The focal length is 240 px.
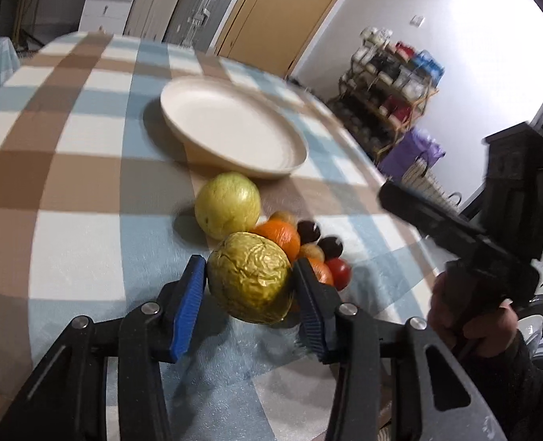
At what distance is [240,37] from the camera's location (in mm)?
2138

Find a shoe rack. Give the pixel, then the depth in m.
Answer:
(394, 81), 1.477 m

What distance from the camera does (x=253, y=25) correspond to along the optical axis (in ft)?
6.734

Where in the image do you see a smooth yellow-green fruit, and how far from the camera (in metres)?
[228,204], 0.175 metres

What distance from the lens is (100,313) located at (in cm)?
11.9

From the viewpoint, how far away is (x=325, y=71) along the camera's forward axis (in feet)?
8.075

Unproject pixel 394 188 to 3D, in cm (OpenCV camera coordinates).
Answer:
(8.6, -2.1, 15.2)

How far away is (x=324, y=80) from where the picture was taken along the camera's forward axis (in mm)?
2480

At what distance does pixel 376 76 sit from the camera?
155.0 centimetres

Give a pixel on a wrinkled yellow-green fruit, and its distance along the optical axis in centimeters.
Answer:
[251, 283], 11.0 centimeters

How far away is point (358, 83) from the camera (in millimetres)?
1769

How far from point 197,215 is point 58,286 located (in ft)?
0.392

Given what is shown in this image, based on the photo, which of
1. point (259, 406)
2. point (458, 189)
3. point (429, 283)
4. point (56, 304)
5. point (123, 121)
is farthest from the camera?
point (458, 189)

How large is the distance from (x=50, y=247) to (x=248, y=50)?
2.960 metres

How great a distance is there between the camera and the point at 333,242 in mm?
244

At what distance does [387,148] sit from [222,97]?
169.1 centimetres

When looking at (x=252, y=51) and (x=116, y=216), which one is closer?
(x=116, y=216)

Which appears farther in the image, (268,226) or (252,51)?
(252,51)

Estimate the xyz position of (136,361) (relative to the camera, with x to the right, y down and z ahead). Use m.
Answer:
(-0.035, 0.040, 0.051)

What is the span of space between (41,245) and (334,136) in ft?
1.916
